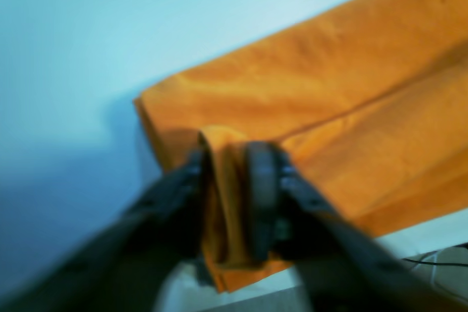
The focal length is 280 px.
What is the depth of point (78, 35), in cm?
14.3
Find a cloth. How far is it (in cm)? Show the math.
Position in the image: (398, 90)
Opposite edges: (331, 10), (408, 226)
Size in pixels = √((408 - 331)² + (226 - 10)²) = 229 px
Real size ≈ 11.8 cm
Depth = focal length × real size / size in pixels = 280 × 11.8 / 229 = 14.4 cm
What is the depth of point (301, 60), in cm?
13.4
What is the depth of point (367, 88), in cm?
14.0
